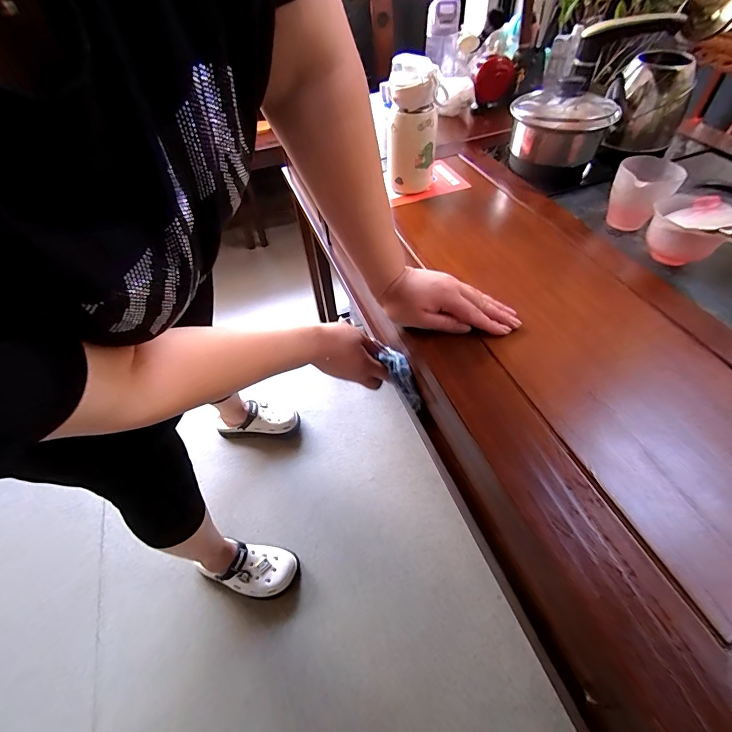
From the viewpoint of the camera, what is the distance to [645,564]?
0.294 m

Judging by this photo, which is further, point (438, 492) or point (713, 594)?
point (438, 492)

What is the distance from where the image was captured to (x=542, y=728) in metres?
0.732

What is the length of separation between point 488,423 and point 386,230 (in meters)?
0.235

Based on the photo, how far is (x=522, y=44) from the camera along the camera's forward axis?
0.776 metres

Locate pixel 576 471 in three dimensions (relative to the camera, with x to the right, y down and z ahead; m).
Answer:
(0.192, 0.096, 0.342)

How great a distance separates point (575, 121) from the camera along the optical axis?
57.7 cm

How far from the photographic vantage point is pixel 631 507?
1.040 ft

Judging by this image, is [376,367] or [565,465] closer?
[565,465]

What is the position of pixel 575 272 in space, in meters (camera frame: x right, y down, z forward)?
(0.283, -0.127, 0.505)

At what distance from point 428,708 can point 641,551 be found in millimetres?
720

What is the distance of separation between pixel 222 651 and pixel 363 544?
38.8 centimetres

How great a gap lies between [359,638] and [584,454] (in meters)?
0.755

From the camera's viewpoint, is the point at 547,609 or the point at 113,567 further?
the point at 113,567

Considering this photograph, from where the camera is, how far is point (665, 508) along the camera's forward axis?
31.4cm

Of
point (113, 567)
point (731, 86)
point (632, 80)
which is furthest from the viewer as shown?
point (731, 86)

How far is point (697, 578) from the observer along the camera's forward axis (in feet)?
0.932

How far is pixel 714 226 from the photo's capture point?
45.5cm

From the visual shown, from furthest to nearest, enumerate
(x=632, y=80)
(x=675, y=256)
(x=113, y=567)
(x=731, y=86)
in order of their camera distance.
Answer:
(x=731, y=86) > (x=113, y=567) > (x=632, y=80) > (x=675, y=256)

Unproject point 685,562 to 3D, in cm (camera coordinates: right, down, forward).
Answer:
(24.7, 15.2, 29.1)

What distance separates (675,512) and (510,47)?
3.164 feet

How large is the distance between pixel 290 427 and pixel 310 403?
0.374ft

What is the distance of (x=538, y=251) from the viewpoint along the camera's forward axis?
0.541 m
